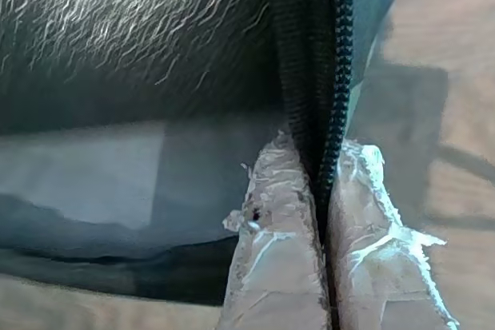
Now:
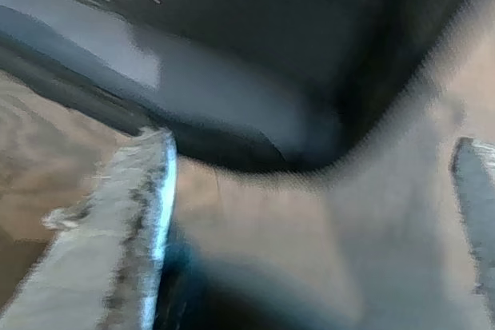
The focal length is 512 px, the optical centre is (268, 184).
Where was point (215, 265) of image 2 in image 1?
out of view
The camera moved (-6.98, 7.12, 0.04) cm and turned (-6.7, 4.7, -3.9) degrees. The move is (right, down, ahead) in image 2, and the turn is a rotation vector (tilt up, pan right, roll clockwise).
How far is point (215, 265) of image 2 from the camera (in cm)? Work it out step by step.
Match in image 1: out of view, so can't triangulate
Depth by eye ≈ 46.8 cm
